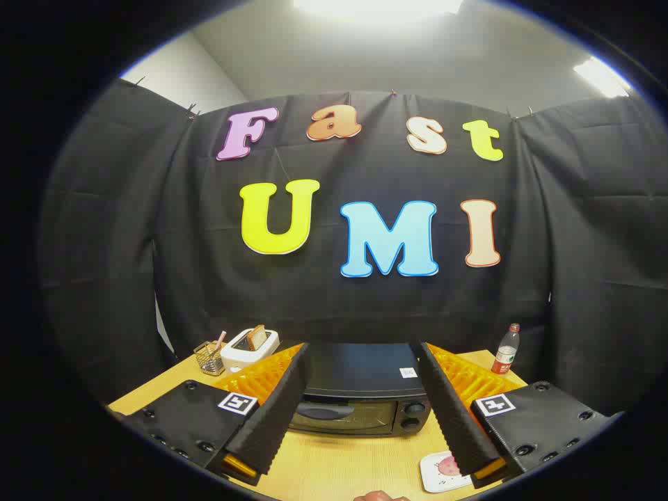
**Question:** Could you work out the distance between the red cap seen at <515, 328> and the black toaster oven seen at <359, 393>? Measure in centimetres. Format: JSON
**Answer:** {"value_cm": 47.7}

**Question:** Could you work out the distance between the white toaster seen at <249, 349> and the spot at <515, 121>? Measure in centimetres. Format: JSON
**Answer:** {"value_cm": 161.2}

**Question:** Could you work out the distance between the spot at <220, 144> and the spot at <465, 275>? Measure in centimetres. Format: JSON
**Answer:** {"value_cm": 123.3}

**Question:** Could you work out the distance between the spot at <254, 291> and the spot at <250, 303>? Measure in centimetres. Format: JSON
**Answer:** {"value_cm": 5.2}

